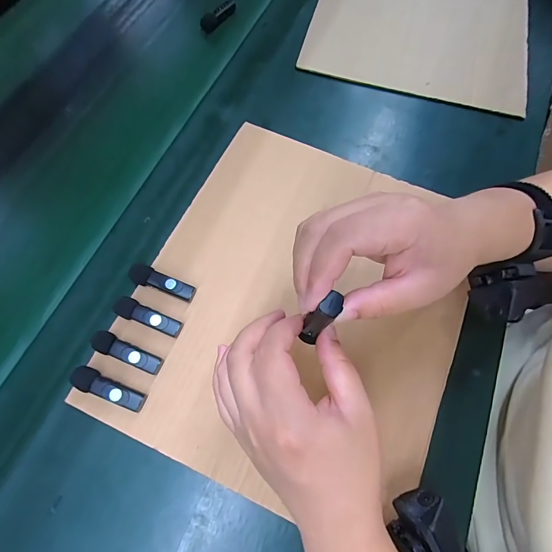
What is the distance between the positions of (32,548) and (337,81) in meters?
0.560

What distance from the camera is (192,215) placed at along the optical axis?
36.7 centimetres

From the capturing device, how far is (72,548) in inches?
10.40

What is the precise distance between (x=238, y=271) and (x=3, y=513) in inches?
10.56

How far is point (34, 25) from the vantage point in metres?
0.629

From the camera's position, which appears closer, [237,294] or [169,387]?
[169,387]

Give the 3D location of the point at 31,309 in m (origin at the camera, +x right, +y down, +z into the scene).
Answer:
(-0.240, 0.033, 0.338)

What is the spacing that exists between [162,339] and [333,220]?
8.21 inches

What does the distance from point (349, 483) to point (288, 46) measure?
1.696ft

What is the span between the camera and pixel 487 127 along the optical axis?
43.6 centimetres

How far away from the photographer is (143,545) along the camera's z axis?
267mm

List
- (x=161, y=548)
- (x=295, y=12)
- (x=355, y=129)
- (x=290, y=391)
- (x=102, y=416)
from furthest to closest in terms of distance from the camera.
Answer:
1. (x=295, y=12)
2. (x=355, y=129)
3. (x=102, y=416)
4. (x=161, y=548)
5. (x=290, y=391)

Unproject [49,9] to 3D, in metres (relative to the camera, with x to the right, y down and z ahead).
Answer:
(-0.418, -0.492, 0.636)

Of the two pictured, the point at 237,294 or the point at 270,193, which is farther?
the point at 270,193

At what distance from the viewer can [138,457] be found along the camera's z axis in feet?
0.939

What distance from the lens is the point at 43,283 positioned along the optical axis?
350 mm

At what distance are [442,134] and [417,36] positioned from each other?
24.1 cm

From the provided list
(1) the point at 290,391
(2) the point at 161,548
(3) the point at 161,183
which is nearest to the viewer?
(1) the point at 290,391

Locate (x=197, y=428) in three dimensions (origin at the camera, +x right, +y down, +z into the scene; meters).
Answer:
(-0.067, 0.131, 0.298)

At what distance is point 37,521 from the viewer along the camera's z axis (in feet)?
0.878

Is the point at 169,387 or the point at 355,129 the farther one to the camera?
the point at 355,129

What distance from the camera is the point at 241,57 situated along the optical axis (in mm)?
451

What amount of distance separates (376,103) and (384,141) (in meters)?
0.058
